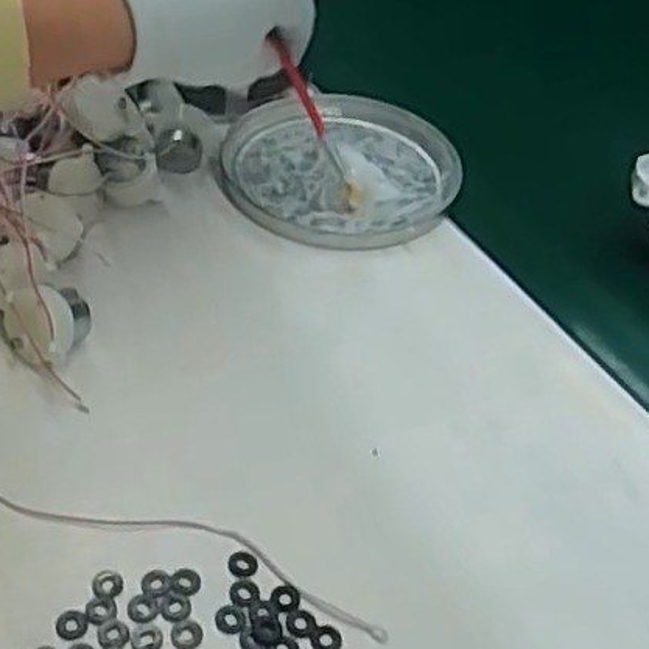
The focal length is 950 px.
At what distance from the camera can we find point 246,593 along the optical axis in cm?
33.7

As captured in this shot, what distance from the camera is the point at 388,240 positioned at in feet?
1.623

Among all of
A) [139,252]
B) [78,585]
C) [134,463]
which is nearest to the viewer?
[78,585]

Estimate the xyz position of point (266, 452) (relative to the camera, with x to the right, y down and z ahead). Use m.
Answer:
(-0.024, 0.052, 0.387)

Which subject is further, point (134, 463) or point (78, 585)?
point (134, 463)

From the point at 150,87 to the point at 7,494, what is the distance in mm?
259

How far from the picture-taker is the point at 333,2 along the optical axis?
1.073 meters

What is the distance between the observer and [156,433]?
0.386 metres

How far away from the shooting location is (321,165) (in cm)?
53.6

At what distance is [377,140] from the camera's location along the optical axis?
559mm

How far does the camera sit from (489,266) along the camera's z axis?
0.487 m

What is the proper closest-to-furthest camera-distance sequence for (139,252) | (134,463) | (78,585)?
(78,585)
(134,463)
(139,252)

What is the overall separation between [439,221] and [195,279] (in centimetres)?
13.7

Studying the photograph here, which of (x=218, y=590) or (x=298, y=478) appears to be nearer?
(x=218, y=590)

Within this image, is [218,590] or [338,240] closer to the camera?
[218,590]

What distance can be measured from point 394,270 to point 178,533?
0.189m

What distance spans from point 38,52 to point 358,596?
0.233m

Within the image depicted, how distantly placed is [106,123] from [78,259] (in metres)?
0.073

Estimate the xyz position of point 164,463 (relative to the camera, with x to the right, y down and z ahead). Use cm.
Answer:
(-6.4, 5.5, 37.5)

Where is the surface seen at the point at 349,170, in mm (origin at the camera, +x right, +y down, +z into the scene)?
(12, -82, 505)

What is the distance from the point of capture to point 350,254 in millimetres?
483

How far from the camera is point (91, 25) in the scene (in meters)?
0.350

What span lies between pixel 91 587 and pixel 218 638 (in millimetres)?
48
